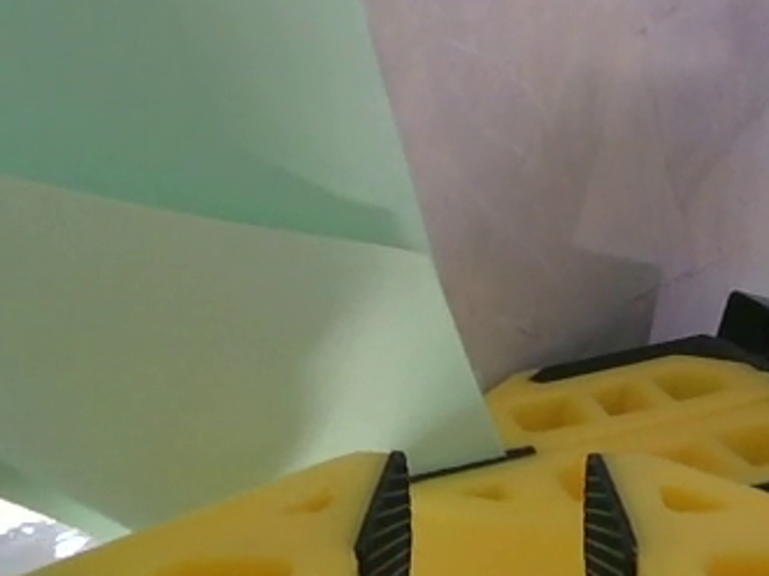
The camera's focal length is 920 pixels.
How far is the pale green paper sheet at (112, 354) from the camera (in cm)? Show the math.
True span ≈ 3.3 cm
Endpoints: (80, 503), (144, 208)
Apparent span = √((144 - 80)² + (503 - 208)²) = 302 px
Depth = focal length × true span / apparent span = 920 × 3.3 / 302 = 10.1 cm
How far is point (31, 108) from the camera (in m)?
0.083
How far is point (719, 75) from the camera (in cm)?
18.4
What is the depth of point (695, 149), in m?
0.183
